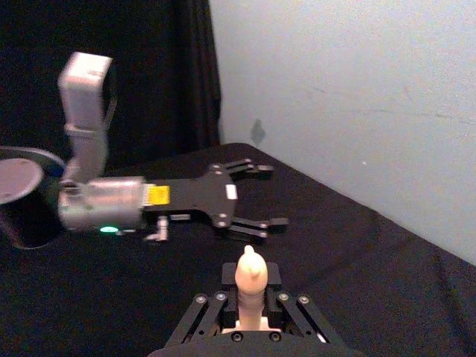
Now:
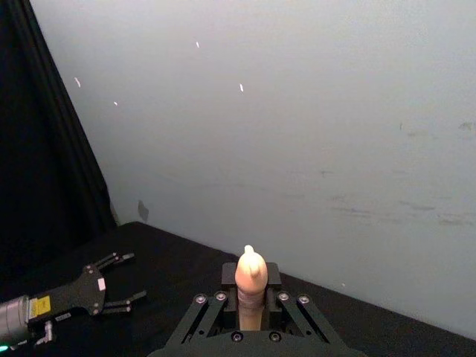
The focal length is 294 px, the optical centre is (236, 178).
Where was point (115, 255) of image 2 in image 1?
[249, 162]
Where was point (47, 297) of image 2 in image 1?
[167, 187]
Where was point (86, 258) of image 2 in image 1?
[191, 166]
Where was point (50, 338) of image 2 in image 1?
[163, 237]
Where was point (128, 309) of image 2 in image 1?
[262, 234]
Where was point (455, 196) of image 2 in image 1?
out of view
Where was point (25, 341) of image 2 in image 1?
[133, 230]
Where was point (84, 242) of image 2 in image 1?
[185, 152]
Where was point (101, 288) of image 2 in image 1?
[231, 196]
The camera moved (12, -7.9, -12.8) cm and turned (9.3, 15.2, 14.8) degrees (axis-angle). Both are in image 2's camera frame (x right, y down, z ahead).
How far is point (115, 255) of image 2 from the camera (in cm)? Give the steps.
Match in image 1: (249, 162)
Lens distortion: small
With the camera's turn undone = (249, 162) rotated by (-9.3, -15.2, -14.8) degrees = (172, 217)
Disparity in x = 172 - 115 = 57 px
Pixels from centre = 172 - 236 = -64 px
Depth = (focal length * move right - pixels from centre * move ahead) / disparity = (294 * 12 - (-64) * (-12.8)) / 57 = (3528 - 819.2) / 57 = 2708.8 / 57 = 47.5 cm
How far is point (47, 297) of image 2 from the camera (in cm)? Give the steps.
Match in image 1: (167, 187)
Lens distortion: small
With the camera's turn undone = (167, 187) rotated by (-9.3, -15.2, -14.8) degrees = (87, 270)
Disparity in x = 87 - 47 = 40 px
Pixels from centre = 87 - 236 = -149 px
Depth = (focal length * move right - pixels from centre * move ahead) / disparity = (294 * 12 - (-149) * (-12.8)) / 40 = (3528 - 1907.2) / 40 = 1620.8 / 40 = 40.5 cm
